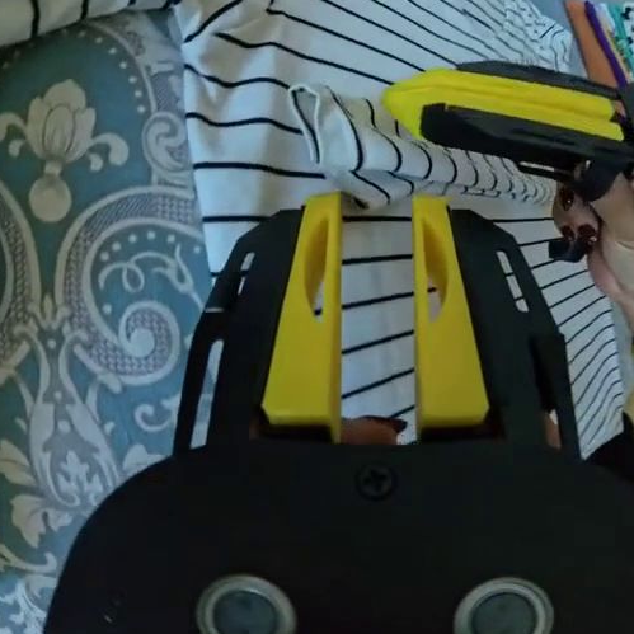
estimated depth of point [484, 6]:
35.0 cm
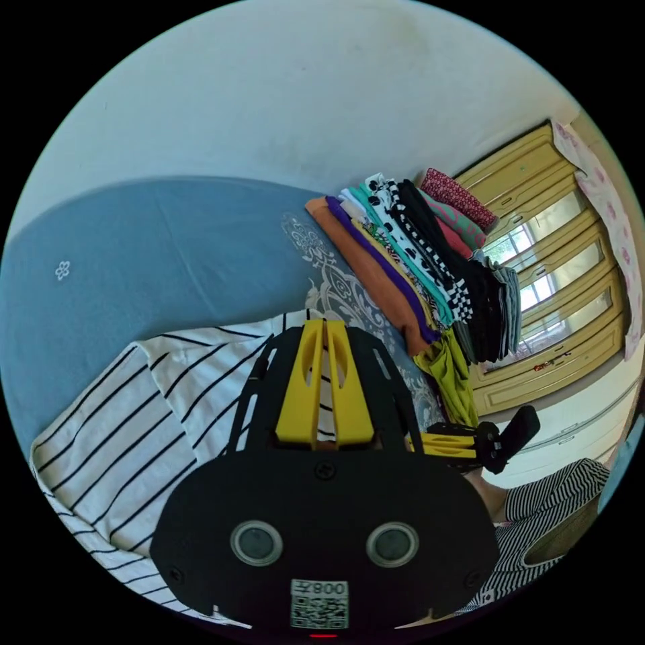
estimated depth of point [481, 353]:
83.0 cm
